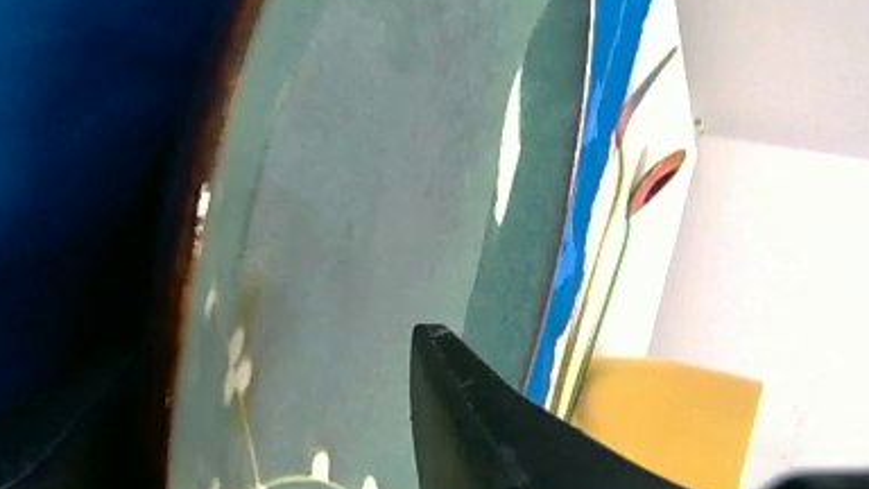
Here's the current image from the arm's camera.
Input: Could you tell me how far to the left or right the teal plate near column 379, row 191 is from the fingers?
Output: Right: 1.6 cm
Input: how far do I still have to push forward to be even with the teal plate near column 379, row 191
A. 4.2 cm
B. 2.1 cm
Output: A
